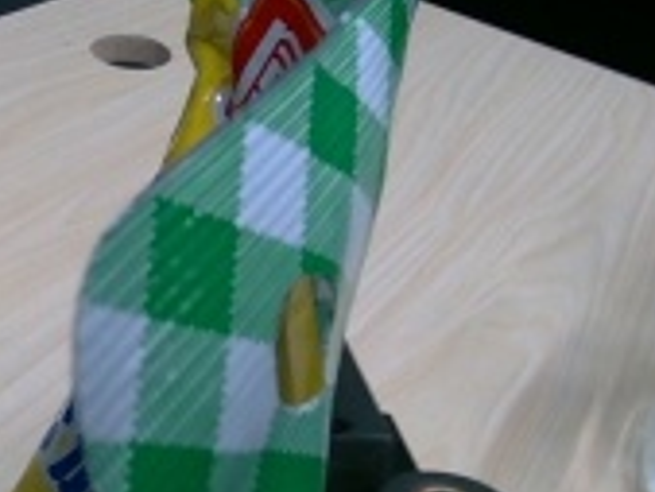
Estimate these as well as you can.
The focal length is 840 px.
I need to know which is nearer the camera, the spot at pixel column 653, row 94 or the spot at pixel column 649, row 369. the spot at pixel column 649, row 369
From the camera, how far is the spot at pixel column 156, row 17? roughly 0.557 metres
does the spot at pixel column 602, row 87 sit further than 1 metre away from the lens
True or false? false
